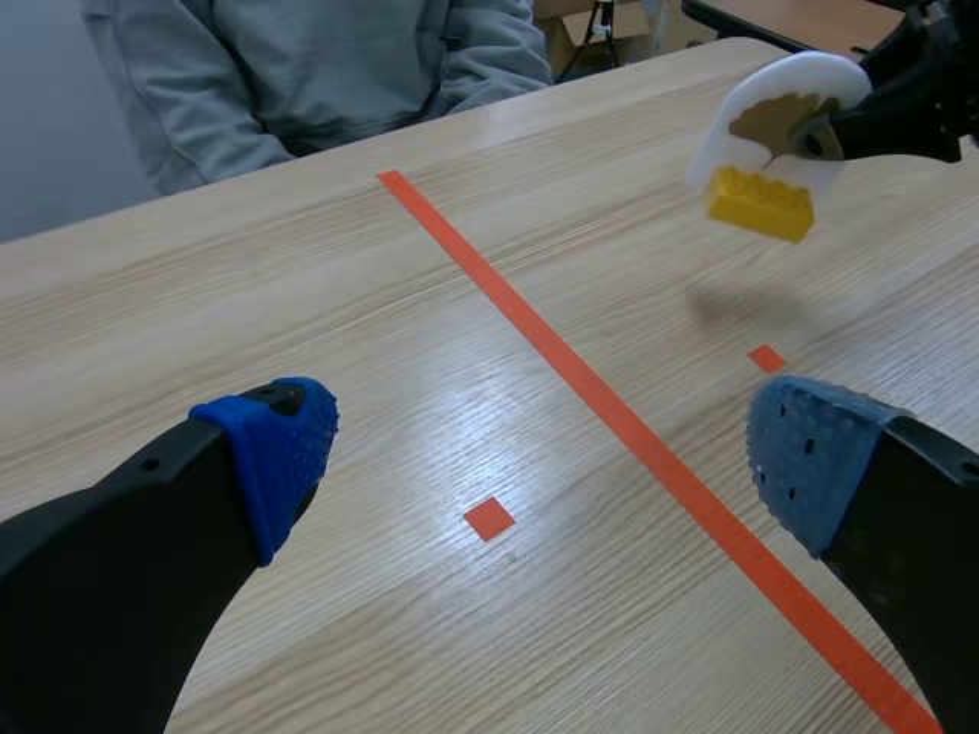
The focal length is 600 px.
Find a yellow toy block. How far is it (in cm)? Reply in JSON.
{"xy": [756, 202], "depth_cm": 37.7}
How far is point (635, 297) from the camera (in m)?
0.430
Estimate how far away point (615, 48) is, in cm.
229.0
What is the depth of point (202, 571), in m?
0.085
